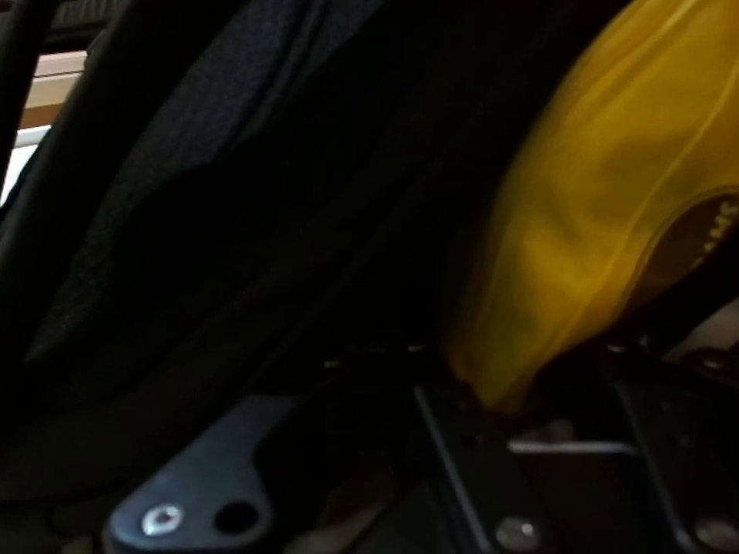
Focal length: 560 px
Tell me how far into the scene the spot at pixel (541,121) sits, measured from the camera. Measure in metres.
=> I'd say 0.102 m.
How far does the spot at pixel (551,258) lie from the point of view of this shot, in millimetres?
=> The depth is 104 mm.
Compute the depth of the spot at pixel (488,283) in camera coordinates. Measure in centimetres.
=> Maybe 11.4 cm.
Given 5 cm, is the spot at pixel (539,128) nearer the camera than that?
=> nope
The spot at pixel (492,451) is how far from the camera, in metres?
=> Around 0.085 m.
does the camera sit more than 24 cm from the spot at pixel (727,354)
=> nope
